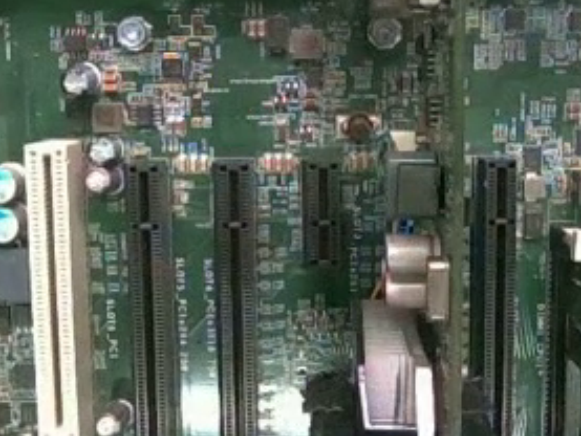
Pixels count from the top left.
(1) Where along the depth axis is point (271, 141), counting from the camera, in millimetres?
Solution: About 195 mm from the camera.
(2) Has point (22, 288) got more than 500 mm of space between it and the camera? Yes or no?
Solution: no
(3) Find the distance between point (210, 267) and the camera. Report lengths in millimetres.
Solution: The camera is 200 mm from point (210, 267).
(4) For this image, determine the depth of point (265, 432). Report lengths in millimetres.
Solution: That's 205 mm.
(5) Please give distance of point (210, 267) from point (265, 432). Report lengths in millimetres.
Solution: Best guess: 43 mm.
